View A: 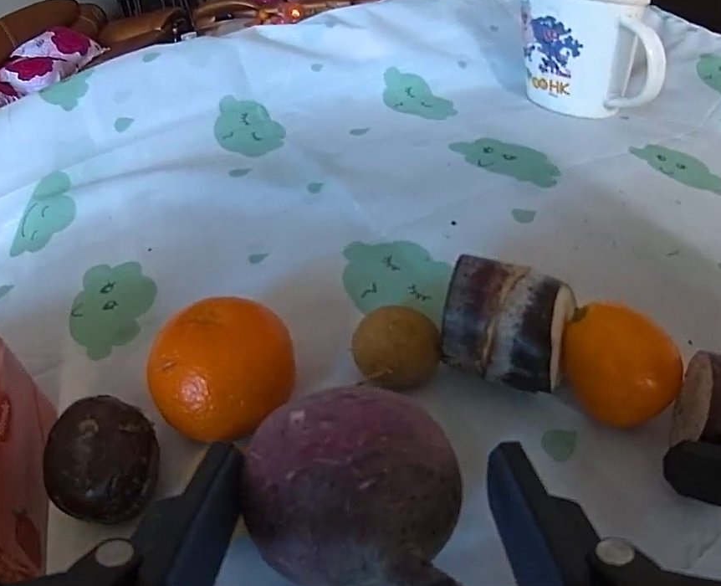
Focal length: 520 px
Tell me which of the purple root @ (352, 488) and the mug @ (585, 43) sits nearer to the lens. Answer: the purple root
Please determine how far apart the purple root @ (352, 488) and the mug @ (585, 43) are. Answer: approximately 31.5 cm
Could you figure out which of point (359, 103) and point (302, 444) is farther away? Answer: point (359, 103)
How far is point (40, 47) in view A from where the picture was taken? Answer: approximately 214.9 cm
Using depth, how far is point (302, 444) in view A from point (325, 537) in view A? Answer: approximately 1.9 cm
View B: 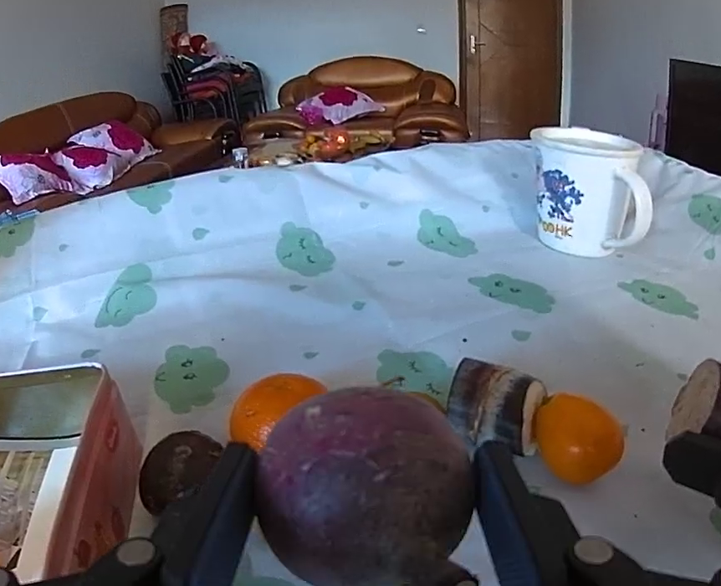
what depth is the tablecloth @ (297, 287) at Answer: approximately 35.4 cm
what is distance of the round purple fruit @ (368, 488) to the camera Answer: approximately 9.3 cm
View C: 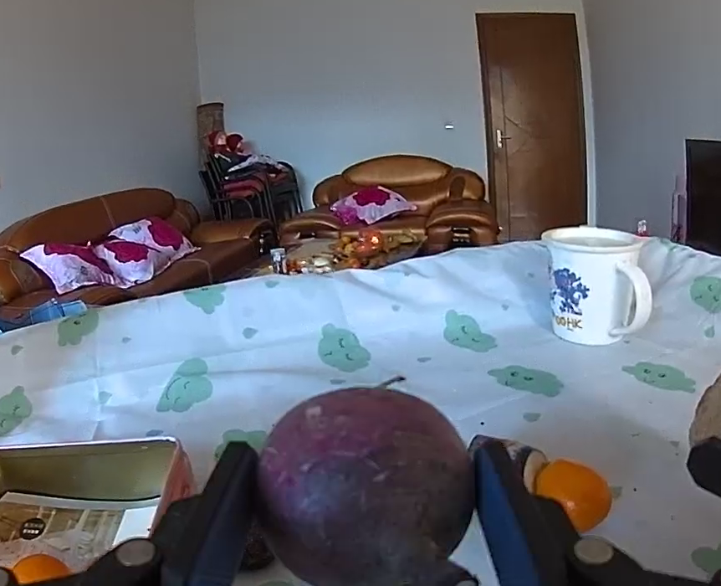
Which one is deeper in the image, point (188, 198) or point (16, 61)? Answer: point (188, 198)
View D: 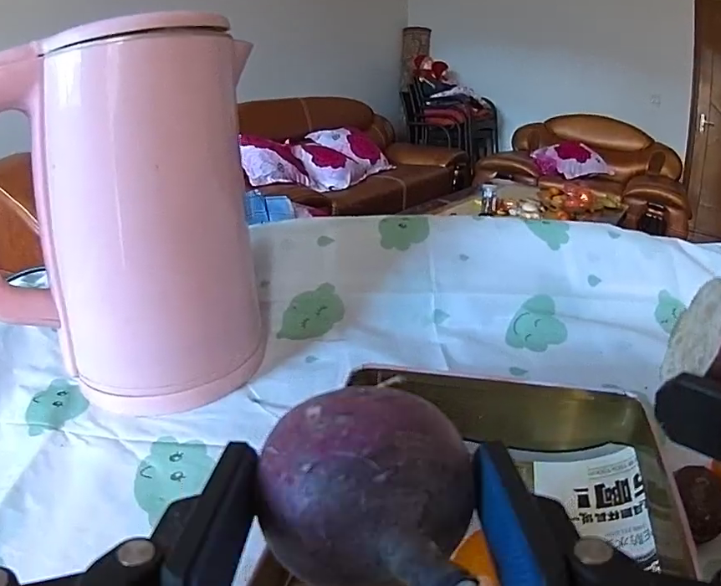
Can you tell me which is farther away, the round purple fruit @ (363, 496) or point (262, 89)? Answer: point (262, 89)
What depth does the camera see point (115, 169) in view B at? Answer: approximately 243.1 cm
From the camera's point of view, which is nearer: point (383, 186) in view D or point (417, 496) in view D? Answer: point (417, 496) in view D
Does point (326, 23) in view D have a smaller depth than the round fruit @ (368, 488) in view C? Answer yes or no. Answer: no
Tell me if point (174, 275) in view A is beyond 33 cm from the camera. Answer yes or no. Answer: no
